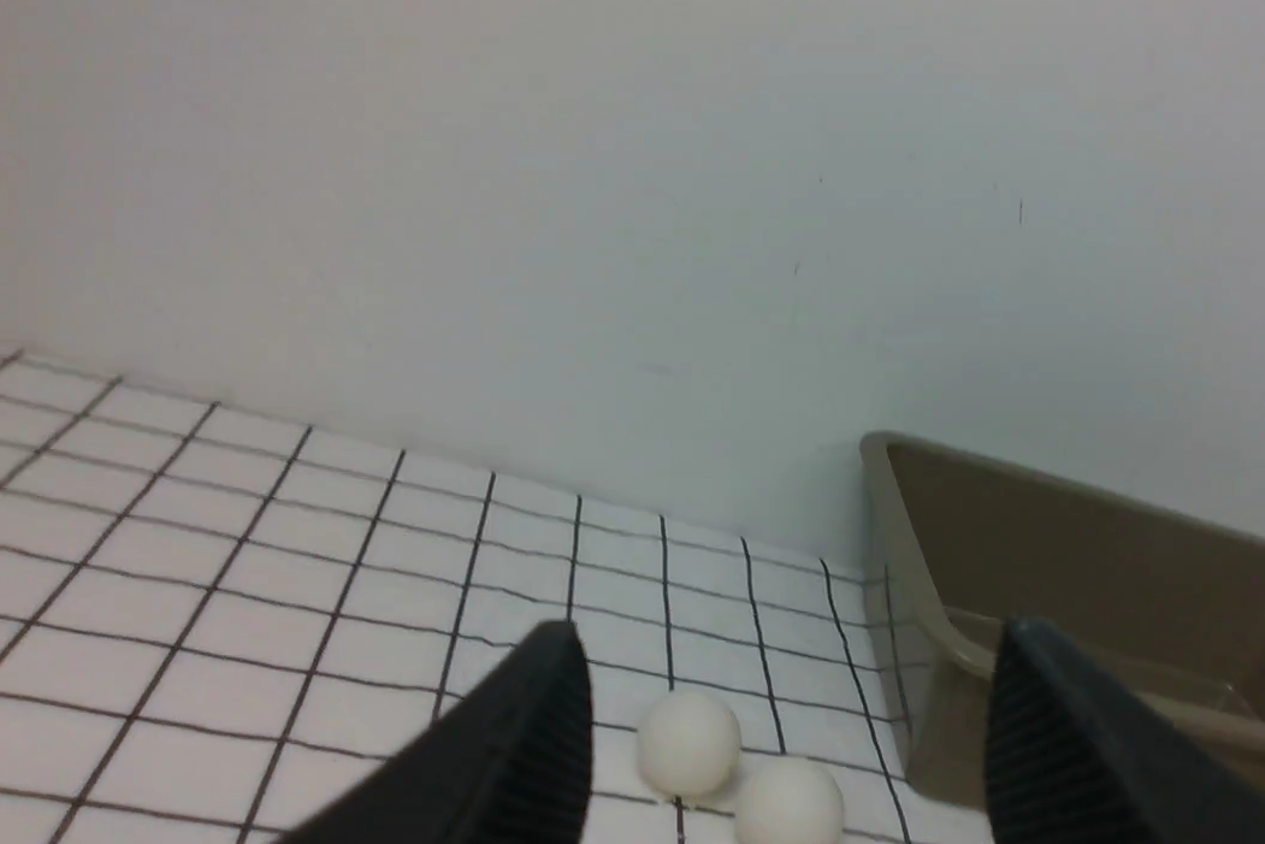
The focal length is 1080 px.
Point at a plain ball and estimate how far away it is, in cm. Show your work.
Pixel: (787, 800)
Edge pixels: (737, 800), (843, 800)
Apparent span = 843 - 737 = 106 px
Actual span ≈ 3.9 cm
Distance from the camera = focal length × actual span / apparent span = 1080 × 3.9 / 106 = 39.7 cm
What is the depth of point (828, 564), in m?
0.641
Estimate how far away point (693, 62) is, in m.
0.505
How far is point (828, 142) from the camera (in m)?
0.524
